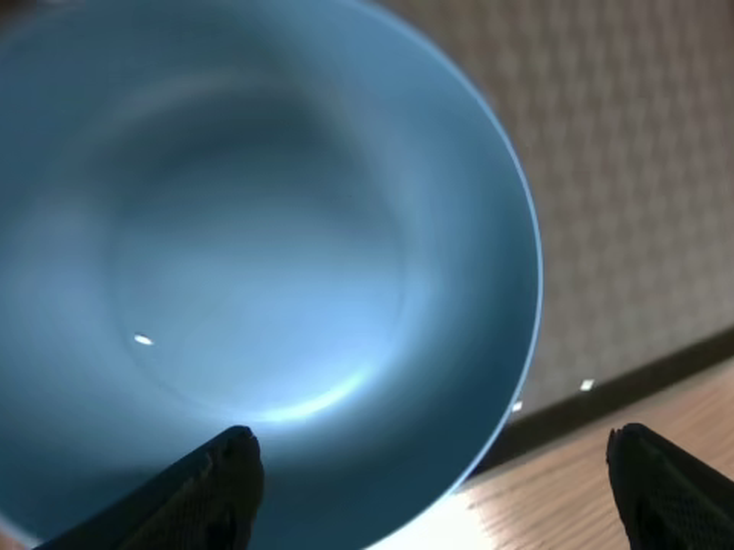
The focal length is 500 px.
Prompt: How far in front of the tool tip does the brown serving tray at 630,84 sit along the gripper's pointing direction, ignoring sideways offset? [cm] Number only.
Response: 21.4

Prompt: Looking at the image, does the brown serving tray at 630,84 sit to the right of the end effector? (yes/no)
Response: yes

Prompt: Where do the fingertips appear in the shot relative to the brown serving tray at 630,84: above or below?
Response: below

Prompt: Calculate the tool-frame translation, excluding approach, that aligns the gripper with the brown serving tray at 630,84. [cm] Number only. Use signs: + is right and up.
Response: [10.7, 4.8]

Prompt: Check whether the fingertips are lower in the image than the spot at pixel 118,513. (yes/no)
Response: no

